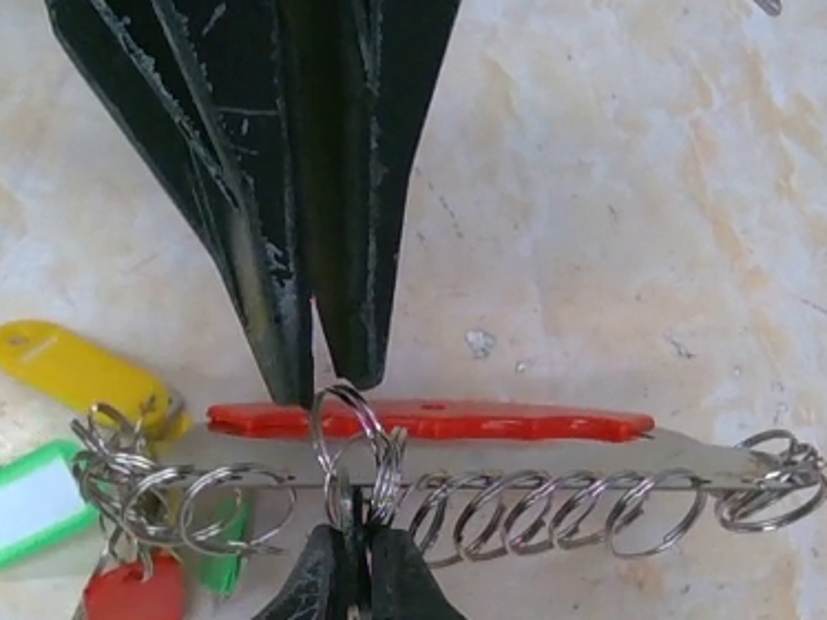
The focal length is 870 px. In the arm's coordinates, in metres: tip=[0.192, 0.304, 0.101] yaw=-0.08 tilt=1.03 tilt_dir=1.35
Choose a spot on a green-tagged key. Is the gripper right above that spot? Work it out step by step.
Green-tagged key: at (18, 510)
Where the gripper would land: (295, 546)
Offset right in the picture ~ -0.069 m
Offset up in the picture ~ 0.009 m
Picture right, in the arm's axes = (cos(yaw), sin(yaw)) = (cos(-0.08), sin(-0.08)) = (0.997, -0.080)
Picture up, in the arm's axes = (-sin(yaw), cos(yaw)) = (0.080, 0.997)
Move = offset right * picture right + offset up * picture up = -0.069 * (0.997, -0.080) + 0.009 * (0.080, 0.997) = (-0.068, 0.014) m
Goal = tip + move = (0.192, 0.304) + (-0.068, 0.014) = (0.124, 0.318) m
Distance to move = sqrt((-0.068)**2 + 0.014**2) = 0.069 m
Lined up (within 0.02 m)? 0.069 >= 0.02, so no
